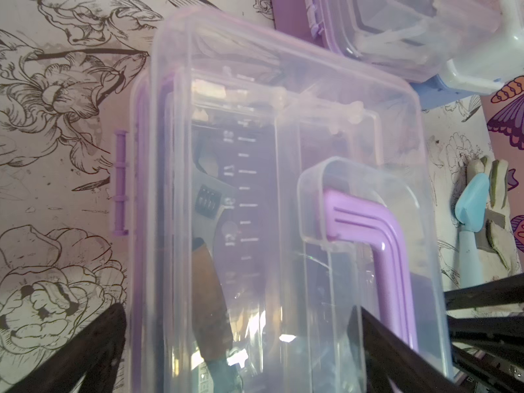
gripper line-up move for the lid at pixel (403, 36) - right by 13 cm, then up by 11 cm
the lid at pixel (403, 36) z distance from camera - 18 cm
